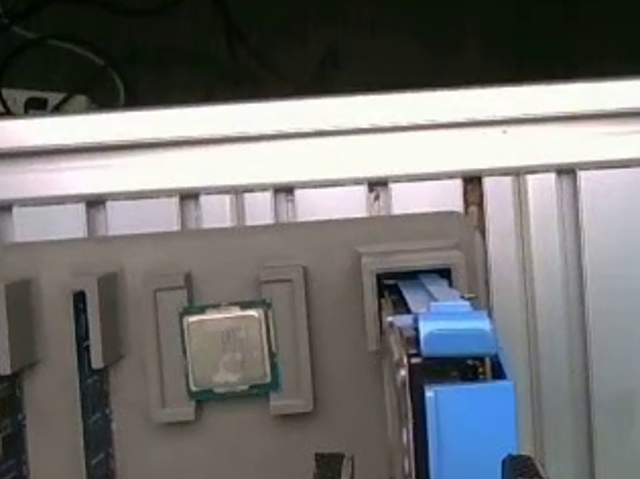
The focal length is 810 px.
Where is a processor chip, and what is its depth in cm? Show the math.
Pixel: (224, 335)
Edges: (225, 306), (234, 396)
Size in the image = √((234 - 225)² + (396 - 306)²) = 90 px
Real size ≈ 3.6 cm
Depth = focal length × real size / size in the image = 810 × 3.6 / 90 = 32.4 cm
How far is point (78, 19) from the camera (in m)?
1.166
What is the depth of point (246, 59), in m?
1.163
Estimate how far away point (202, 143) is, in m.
0.339
